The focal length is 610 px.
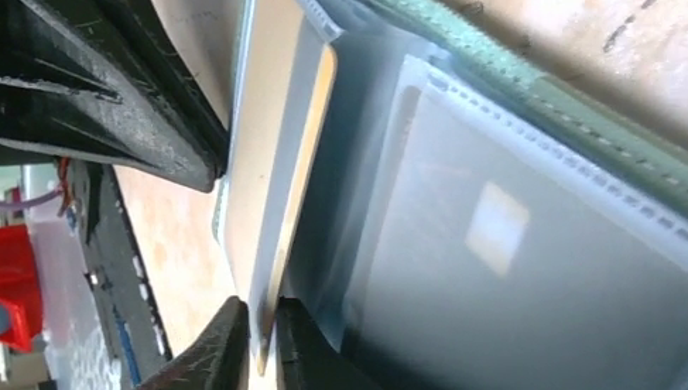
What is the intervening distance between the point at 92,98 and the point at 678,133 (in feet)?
0.49

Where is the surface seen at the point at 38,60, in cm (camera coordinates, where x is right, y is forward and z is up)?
(-9.1, 17.4, 4.0)

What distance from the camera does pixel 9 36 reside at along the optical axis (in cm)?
17.4

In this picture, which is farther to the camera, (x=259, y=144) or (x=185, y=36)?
(x=185, y=36)

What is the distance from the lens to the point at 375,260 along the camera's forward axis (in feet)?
0.39

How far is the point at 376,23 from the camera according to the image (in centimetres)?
10.6

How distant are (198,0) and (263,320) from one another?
4.68 inches

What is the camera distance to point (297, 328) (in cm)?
11.7

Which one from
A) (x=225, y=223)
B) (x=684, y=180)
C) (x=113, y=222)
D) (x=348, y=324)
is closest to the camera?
(x=684, y=180)

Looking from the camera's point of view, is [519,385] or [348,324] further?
[348,324]

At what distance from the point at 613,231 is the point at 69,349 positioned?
0.62 m

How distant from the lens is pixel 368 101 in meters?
0.11

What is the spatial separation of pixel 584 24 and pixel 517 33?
1.1 centimetres

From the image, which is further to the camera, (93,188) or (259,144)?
(93,188)

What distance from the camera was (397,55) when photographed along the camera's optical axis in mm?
105

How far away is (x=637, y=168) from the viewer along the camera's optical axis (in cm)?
7.6

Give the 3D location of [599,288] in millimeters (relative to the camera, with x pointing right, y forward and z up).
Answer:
(31, 78, -12)

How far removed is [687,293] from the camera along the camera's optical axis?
0.07 m

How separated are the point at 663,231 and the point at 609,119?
0.02 m

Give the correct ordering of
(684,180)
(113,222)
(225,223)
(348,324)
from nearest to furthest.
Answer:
1. (684,180)
2. (348,324)
3. (225,223)
4. (113,222)

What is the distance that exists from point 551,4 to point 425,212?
0.118 feet

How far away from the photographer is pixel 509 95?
9.1 centimetres

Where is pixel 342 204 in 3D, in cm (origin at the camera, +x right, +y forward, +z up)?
(-0.1, 12.4, -0.2)
